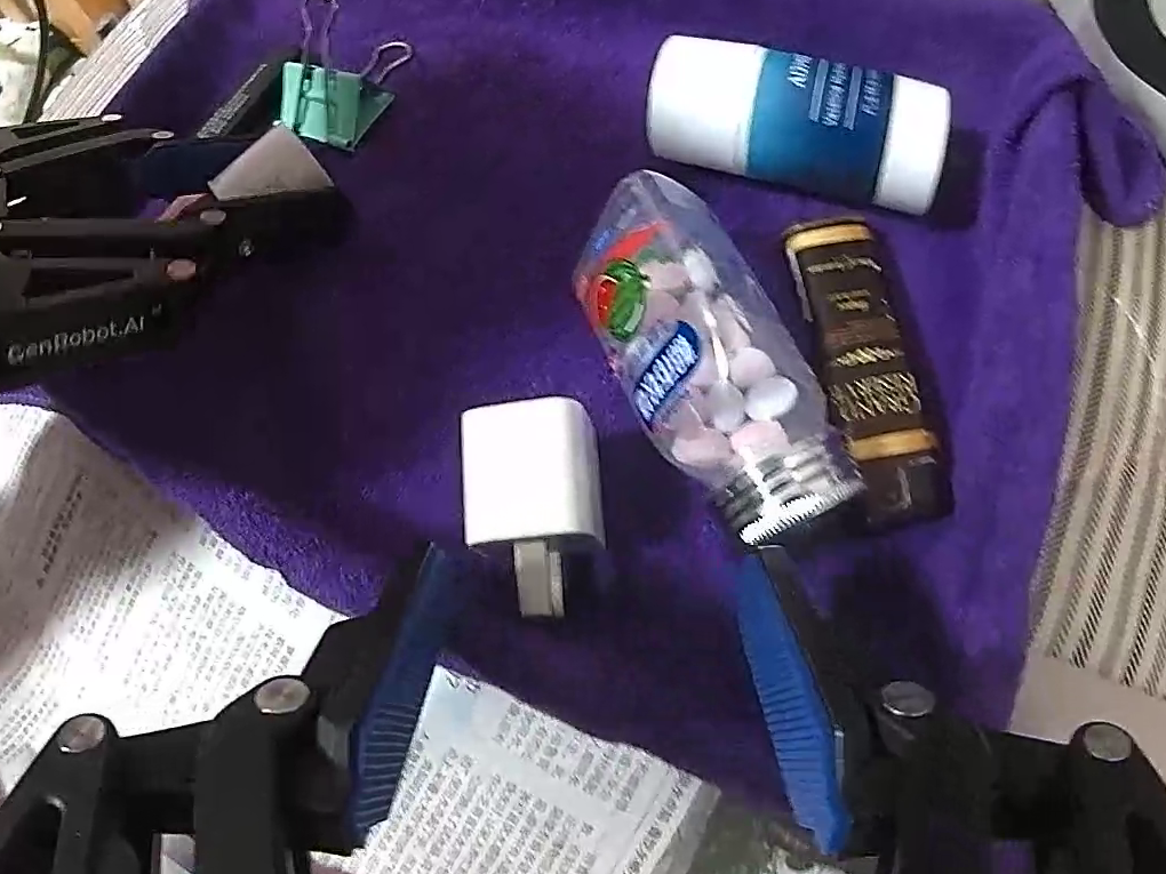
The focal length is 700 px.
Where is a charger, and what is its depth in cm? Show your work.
Pixel: (525, 454)
Edge pixels: (464, 513), (600, 504)
Apparent size = sqrt((600 - 464)^2 + (513 - 504)^2) = 136 px
Actual size: about 2.8 cm
Depth = focal length * actual size / apparent size = 700 * 2.8 / 136 = 14.4 cm
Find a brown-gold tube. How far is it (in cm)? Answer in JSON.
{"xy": [868, 376], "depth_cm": 15.1}
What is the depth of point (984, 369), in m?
0.14
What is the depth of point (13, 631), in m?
0.18
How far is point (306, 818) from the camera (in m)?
0.06
